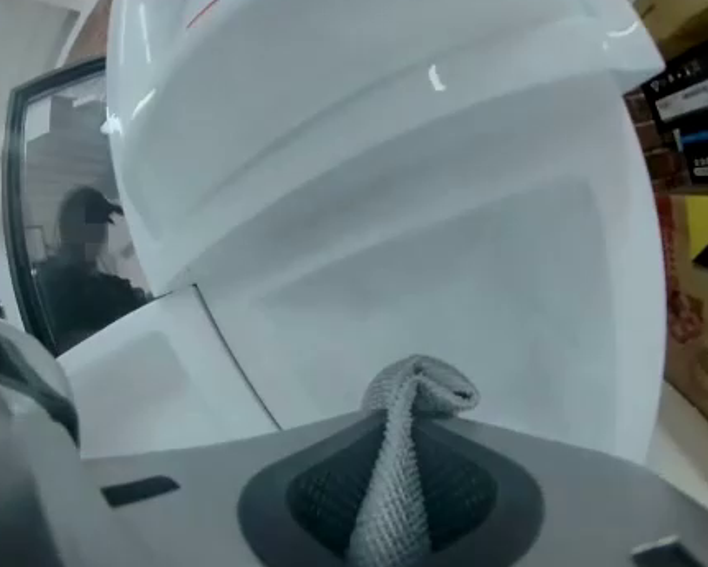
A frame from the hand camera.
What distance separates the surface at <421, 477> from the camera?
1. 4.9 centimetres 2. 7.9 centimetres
2.
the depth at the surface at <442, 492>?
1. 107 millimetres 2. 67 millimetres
2.
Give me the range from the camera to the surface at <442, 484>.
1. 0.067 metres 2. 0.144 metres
1.
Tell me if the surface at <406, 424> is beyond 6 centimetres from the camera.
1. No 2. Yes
2.
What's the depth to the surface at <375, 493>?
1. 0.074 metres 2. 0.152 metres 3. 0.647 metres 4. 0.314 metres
1.
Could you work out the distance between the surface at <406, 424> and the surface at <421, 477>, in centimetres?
2.2 centimetres.
